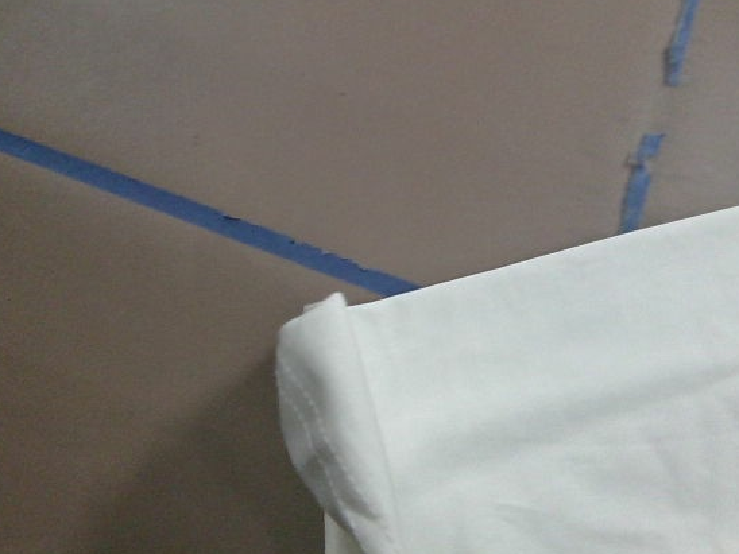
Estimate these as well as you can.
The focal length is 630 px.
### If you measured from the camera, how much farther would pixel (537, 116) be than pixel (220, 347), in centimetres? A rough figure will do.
4 centimeters.

